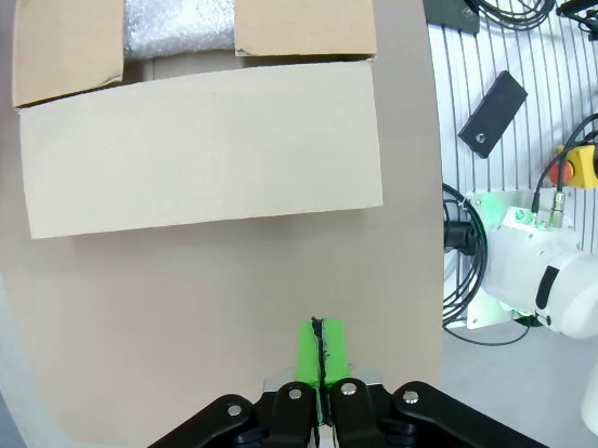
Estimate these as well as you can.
Which is closer to where the photo was taken from, point (403, 170) or point (168, 176)?
Point (168, 176).

the camera and point (592, 52) less than 30 centimetres apart?
No.

Compare point (68, 301) with point (57, 184): which one is closer to the camera?
Point (57, 184).

Along the viewing direction, how far away is point (587, 77)?
About 57.8 centimetres.

What's the z-distance of point (60, 232) from the camera?
About 31.3 centimetres.

How far from point (60, 232) is point (592, 52)?
About 91.4 centimetres.

How far do you reckon point (403, 170) is from point (168, 176)?
About 26.4 centimetres.

